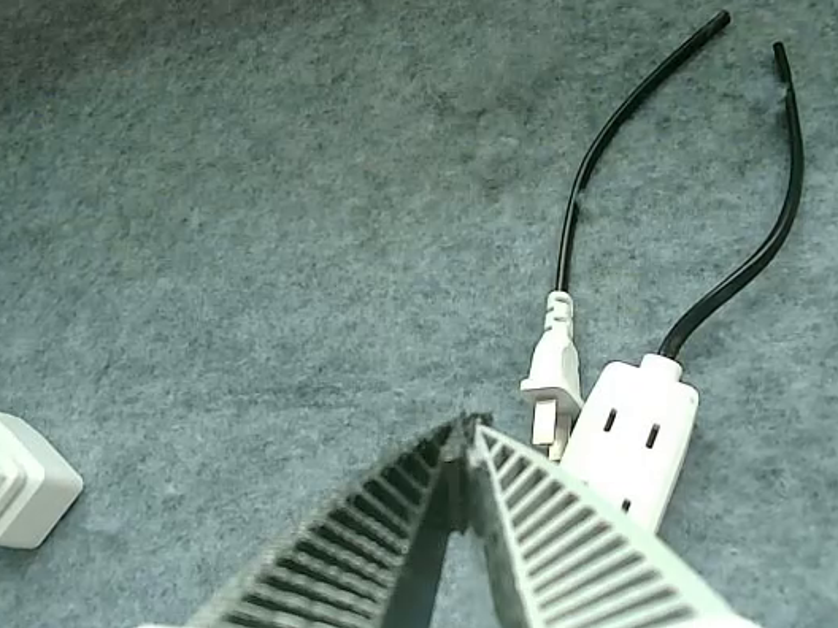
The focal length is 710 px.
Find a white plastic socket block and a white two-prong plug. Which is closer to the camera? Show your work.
White plastic socket block: at (29, 484), depth ≈ 24.0 cm
White two-prong plug: at (549, 386), depth ≈ 20.0 cm
Compare the depths: 20.0 < 24.0
Closer: white two-prong plug
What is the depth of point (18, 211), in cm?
32.1
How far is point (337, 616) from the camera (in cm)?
8.5
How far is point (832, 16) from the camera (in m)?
0.249
